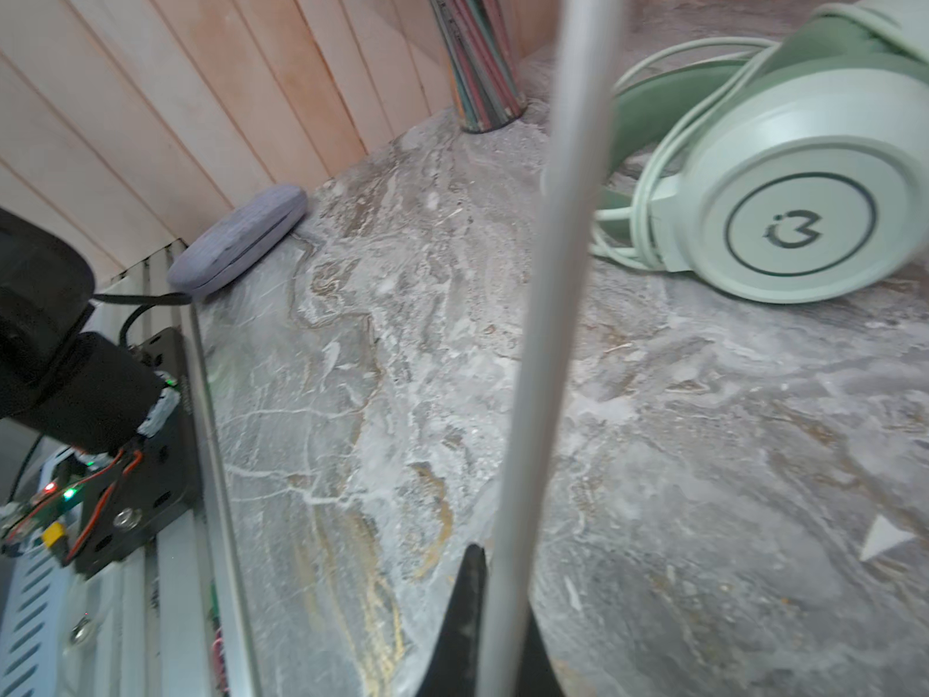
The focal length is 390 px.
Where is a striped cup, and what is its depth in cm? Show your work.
Position in the image: (487, 60)
Endpoints: (451, 68), (506, 54)
Size in the image = √((506 - 451)² + (68 - 54)²) = 57 px
True size ≈ 5.9 cm
Distance from the camera = focal length × true size / size in the image = 390 × 5.9 / 57 = 40.4 cm
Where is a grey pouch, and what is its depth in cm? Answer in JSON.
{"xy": [239, 241], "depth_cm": 38.4}
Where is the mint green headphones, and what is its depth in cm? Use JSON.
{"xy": [799, 199], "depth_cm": 15.9}
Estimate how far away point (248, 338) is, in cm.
32.8
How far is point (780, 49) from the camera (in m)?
0.21
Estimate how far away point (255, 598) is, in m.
0.19
